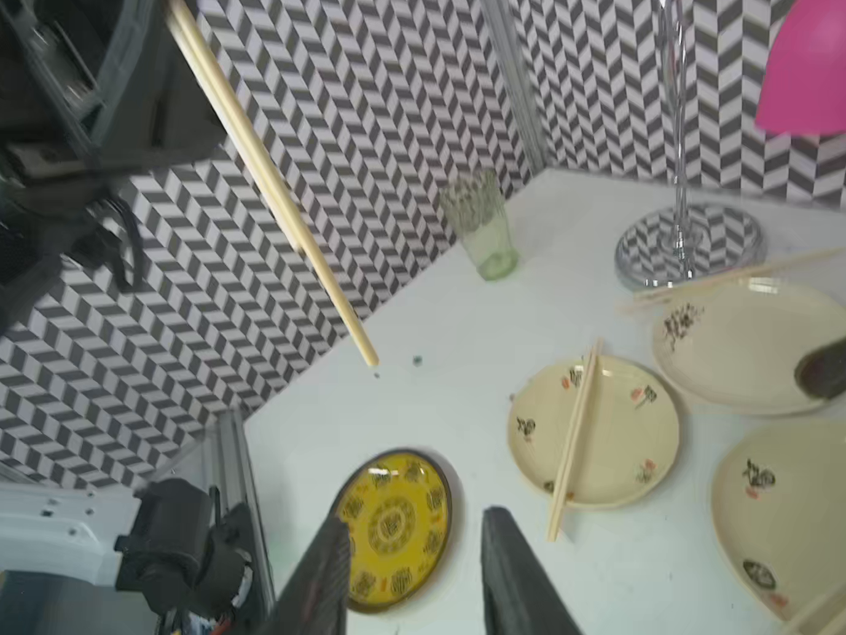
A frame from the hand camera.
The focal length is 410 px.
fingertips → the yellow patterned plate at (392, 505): 37.4 centimetres.
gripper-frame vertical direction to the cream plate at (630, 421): Down.
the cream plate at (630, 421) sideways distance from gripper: 22.4 centimetres right.
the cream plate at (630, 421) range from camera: 39.2 centimetres.
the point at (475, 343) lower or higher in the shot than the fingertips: Higher.
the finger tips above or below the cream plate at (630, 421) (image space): Below.
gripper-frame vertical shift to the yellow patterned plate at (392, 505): 28.9 centimetres down.
